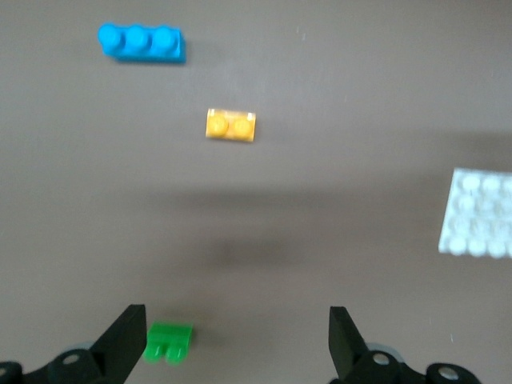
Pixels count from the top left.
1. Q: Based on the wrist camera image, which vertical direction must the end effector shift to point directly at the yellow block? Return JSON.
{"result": "up"}
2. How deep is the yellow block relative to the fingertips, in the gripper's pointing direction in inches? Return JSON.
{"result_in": 9.3}
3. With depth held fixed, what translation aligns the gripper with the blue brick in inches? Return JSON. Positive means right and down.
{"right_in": -5.5, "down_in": -8.8}
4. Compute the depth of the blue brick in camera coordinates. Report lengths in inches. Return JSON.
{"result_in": 14.3}
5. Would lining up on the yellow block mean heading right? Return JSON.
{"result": false}
